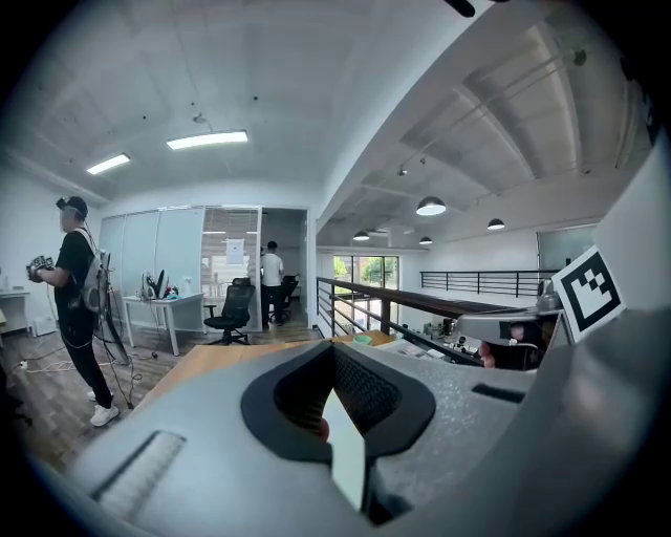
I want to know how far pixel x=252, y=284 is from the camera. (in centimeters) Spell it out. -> Two hundred seventy-two centimetres
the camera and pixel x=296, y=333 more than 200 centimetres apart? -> Yes
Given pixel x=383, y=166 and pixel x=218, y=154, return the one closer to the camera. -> Pixel x=218, y=154
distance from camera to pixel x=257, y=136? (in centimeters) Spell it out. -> Two hundred twenty-six centimetres
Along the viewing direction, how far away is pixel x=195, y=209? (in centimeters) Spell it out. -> Two hundred thirty-nine centimetres
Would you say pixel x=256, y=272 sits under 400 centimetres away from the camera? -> Yes
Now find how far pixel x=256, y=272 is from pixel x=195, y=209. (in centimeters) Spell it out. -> One hundred seventy-seven centimetres
